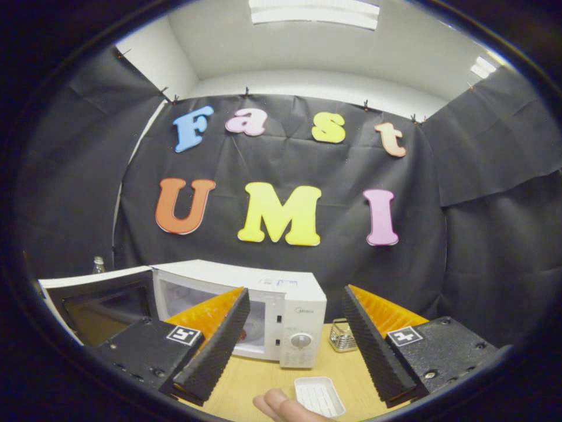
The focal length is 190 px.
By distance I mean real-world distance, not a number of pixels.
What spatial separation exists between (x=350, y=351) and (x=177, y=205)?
94.8 cm

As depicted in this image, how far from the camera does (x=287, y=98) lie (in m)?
1.02

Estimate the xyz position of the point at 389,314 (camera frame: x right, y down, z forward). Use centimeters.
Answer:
(6.7, 7.4, 8.6)

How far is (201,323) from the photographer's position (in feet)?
0.28

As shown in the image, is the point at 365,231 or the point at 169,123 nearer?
the point at 365,231

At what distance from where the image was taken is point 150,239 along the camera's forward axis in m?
0.74

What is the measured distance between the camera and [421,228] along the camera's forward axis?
771mm

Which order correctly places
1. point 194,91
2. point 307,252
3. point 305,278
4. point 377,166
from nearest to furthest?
point 305,278, point 307,252, point 377,166, point 194,91

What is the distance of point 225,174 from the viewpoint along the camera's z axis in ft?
2.81

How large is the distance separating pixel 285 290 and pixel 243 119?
1012 millimetres

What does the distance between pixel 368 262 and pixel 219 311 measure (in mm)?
802

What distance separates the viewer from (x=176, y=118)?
3.089 ft

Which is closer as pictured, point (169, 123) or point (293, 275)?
point (293, 275)

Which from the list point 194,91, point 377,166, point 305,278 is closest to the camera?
point 305,278

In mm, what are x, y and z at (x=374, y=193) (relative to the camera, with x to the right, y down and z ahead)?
(456, -98, 833)

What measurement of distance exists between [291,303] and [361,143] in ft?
3.19

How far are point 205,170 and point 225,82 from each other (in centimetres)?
175.4

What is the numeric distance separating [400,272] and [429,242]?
255 millimetres

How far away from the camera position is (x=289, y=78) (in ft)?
5.26

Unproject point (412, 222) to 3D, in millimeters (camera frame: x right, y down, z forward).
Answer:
(671, 64, 786)

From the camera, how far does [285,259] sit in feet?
2.52

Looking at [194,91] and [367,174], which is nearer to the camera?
[367,174]

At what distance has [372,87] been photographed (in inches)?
59.75
